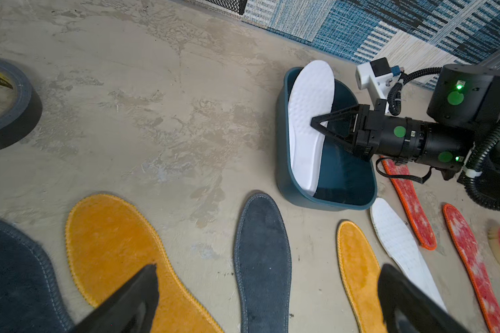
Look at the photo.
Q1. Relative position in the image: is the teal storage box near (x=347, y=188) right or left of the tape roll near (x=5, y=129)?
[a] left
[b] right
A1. [b]

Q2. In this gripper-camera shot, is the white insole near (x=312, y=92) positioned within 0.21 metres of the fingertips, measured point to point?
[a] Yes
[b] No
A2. [b]

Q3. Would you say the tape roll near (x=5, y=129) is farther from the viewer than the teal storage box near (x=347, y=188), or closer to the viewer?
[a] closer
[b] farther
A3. [a]

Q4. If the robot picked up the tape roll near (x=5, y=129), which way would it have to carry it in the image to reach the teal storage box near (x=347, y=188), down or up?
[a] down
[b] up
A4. [a]

